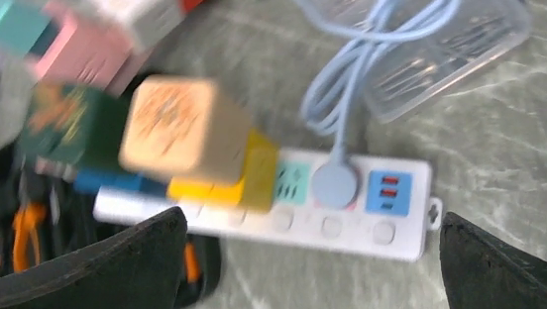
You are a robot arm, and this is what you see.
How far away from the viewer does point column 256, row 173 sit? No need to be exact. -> 33 cm
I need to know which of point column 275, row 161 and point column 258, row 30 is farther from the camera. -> Point column 258, row 30
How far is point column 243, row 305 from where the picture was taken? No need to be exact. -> 42 cm
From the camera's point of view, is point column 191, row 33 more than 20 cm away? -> Yes
